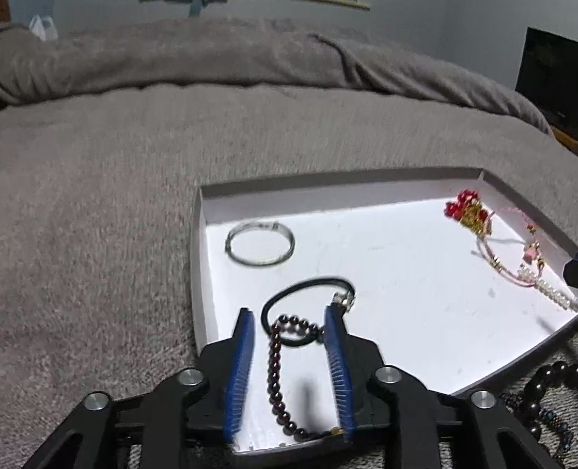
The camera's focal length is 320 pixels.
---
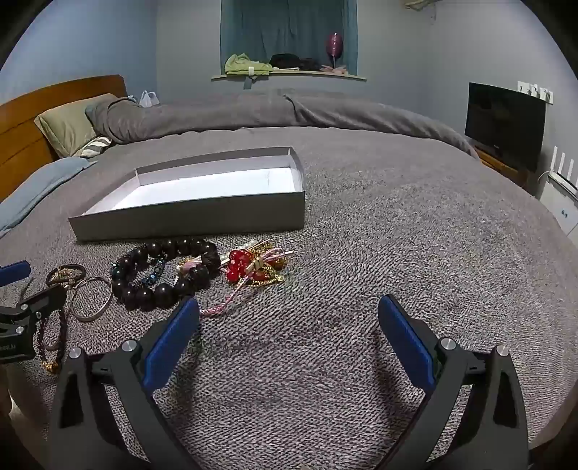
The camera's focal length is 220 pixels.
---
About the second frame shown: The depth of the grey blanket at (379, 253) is 16.1 cm.
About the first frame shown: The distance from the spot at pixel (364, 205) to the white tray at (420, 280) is 9.3 cm.
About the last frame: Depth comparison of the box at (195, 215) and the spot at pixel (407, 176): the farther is the spot at pixel (407, 176).
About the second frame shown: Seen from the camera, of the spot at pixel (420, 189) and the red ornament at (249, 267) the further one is the spot at pixel (420, 189).
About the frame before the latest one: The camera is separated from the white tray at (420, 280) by 20.8 cm.
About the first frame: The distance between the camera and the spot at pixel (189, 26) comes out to 87.0 cm.
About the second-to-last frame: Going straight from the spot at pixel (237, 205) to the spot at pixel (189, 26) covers 96.9 cm.
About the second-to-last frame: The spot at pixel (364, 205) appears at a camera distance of 27.7 cm.
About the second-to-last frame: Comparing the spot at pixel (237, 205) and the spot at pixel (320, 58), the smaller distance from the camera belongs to the spot at pixel (237, 205).
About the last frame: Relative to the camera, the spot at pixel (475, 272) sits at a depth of 14.3 cm.
